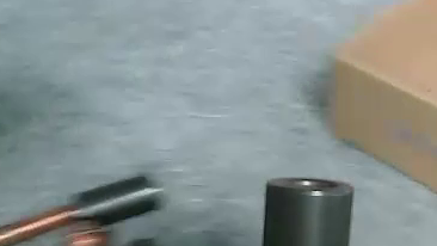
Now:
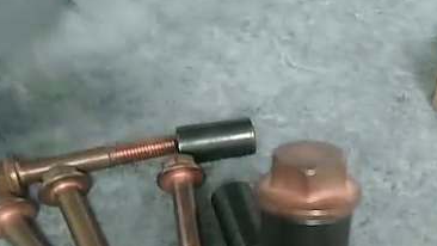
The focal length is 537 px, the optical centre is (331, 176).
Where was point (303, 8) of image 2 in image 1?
[195, 59]
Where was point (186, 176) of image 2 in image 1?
[93, 241]
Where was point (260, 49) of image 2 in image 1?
[156, 104]
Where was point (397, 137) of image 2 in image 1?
[302, 170]
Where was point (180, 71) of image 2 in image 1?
[74, 138]
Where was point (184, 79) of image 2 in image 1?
[79, 145]
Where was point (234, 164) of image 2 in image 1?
[140, 222]
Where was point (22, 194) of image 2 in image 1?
out of view
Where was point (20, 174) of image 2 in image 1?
out of view
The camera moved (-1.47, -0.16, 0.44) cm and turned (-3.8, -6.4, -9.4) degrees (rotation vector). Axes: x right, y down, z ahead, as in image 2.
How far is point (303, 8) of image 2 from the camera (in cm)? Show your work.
In image 1: (195, 59)
Lens distortion: small
Corrected for the turn = (195, 59) rotated by (3.8, 6.4, 9.4) degrees = (279, 8)
Shift in x = 279 - 303 = -24 px
Pixels from centre = 279 - 331 = -52 px
Depth = (focal length * move right - pixels from centre * move ahead) / shift = (537 * (-1.47) - (-52) * 0.44) / (-24) = (-789.39 - (-22.88)) / (-24) = -766.51 / (-24) = 31.9 cm
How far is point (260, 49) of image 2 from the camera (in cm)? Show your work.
In image 1: (156, 104)
Lens distortion: small
Corrected for the turn = (156, 104) rotated by (3.8, 6.4, 9.4) degrees = (235, 48)
Shift in x = 235 - 260 = -25 px
Pixels from centre = 235 - 331 = -96 px
Depth = (focal length * move right - pixels from centre * move ahead) / shift = (537 * (-1.47) - (-96) * 0.44) / (-25) = (-789.39 - (-42.24)) / (-25) = -747.15 / (-25) = 29.9 cm
